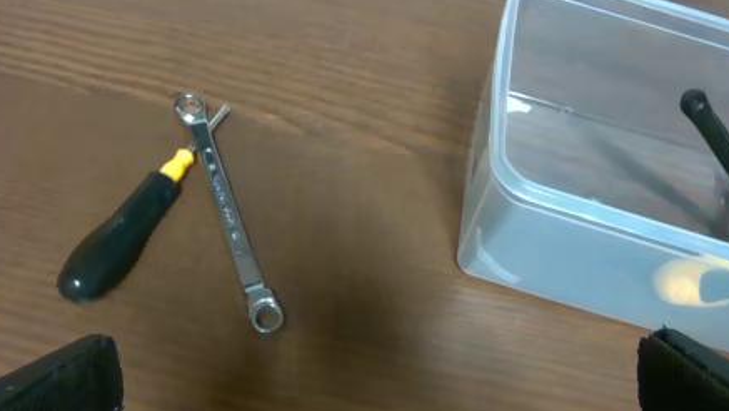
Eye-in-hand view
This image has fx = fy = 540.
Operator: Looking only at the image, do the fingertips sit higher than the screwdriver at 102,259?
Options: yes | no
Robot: no
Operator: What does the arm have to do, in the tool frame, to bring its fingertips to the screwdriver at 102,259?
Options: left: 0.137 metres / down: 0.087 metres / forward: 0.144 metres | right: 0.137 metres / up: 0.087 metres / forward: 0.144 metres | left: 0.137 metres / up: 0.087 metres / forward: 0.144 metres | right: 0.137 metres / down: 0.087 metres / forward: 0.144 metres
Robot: left: 0.137 metres / down: 0.087 metres / forward: 0.144 metres
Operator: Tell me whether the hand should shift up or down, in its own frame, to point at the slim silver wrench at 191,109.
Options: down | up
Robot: down
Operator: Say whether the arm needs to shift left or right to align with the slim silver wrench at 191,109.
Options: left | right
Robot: left
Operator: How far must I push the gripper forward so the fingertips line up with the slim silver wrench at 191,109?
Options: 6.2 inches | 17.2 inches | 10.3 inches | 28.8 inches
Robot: 10.3 inches
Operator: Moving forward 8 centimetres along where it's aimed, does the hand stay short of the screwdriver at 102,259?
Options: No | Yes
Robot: Yes
